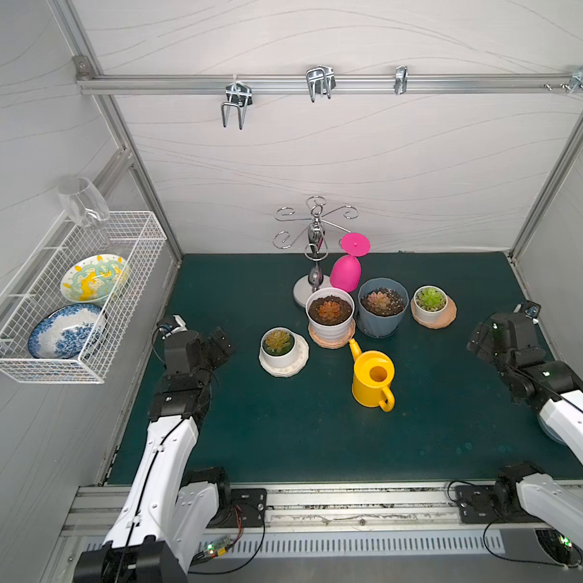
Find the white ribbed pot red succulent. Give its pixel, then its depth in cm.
(330, 310), 95.8 cm
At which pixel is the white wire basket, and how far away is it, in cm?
(61, 320), 63.3 cm
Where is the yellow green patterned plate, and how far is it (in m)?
(96, 278), 0.724 m
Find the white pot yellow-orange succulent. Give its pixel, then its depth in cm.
(279, 345), 92.1 cm
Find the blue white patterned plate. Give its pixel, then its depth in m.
(65, 332), 0.639 m
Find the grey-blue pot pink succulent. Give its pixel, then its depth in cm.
(381, 302), 98.0 cm
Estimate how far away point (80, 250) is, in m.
0.752
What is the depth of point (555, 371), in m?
0.552
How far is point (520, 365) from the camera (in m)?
0.592
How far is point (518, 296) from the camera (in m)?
1.141
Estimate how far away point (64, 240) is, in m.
0.706
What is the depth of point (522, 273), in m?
1.252
